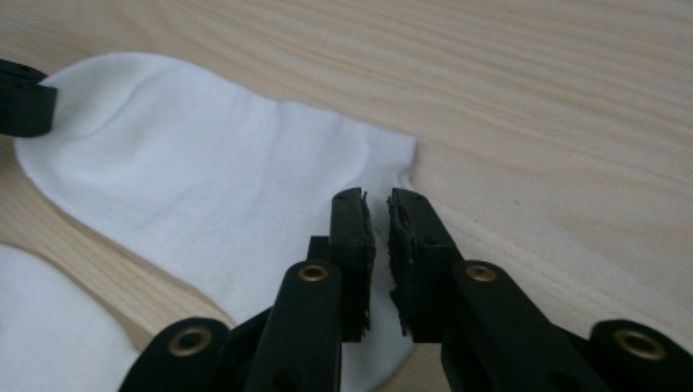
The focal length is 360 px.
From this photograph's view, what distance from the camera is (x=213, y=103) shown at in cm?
15.7

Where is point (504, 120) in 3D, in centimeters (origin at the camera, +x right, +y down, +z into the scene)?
(6.2, -3.0, 13.9)

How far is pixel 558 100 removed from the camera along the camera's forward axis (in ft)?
0.46

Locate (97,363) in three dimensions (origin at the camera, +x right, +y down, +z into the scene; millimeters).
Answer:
(-80, 54, 114)

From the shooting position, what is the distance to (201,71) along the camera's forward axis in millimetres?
164

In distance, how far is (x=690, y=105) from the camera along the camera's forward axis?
0.13m

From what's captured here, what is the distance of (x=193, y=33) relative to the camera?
0.593 feet

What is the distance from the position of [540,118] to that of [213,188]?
13.1 centimetres

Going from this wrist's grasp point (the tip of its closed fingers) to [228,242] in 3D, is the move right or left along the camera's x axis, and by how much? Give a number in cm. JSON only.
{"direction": "left", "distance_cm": 5.2}

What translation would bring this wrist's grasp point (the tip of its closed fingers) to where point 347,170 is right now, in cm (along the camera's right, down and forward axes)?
(-0.8, -1.5, 0.8)

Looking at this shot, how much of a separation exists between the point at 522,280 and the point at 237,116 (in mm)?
126

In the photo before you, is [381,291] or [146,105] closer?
[381,291]

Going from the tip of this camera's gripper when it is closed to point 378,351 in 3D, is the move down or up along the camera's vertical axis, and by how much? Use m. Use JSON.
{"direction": "down", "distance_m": 0.034}

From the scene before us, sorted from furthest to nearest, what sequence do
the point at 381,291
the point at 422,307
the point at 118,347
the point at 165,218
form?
1. the point at 165,218
2. the point at 118,347
3. the point at 381,291
4. the point at 422,307

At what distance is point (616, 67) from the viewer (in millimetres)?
144

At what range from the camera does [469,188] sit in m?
0.13

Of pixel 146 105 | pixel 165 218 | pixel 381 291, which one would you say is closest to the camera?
pixel 381 291

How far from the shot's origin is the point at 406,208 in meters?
0.09

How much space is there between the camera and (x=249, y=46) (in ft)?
0.56

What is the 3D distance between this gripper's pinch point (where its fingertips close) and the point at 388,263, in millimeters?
19

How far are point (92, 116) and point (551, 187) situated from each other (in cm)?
19.0

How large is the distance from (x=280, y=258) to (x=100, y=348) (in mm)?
65

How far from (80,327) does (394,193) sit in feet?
0.38

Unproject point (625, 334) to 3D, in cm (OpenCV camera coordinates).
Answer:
(4.3, 2.1, 5.4)

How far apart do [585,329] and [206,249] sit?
0.13 m

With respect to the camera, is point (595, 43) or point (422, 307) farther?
point (595, 43)
